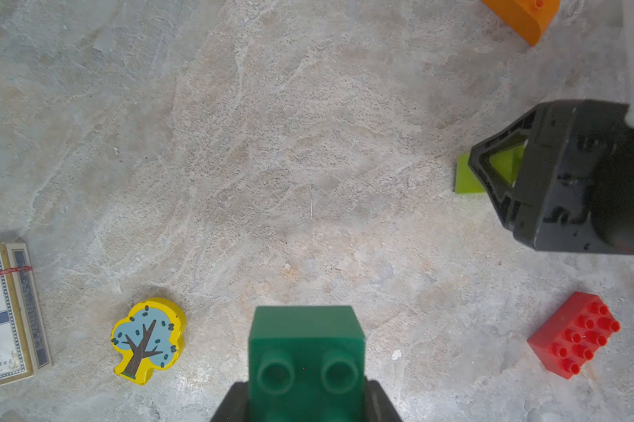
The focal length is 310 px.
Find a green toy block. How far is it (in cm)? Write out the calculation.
Pixel: (304, 342)
Endpoints: (248, 392), (362, 392)
Span in the image = 362 - 248 = 114 px
Physical span: about 2.9 cm
Depth = focal length * physical span / span in the image = 310 * 2.9 / 114 = 7.9 cm
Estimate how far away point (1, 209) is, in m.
0.218
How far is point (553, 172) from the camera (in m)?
0.152
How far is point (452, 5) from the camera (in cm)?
25.9
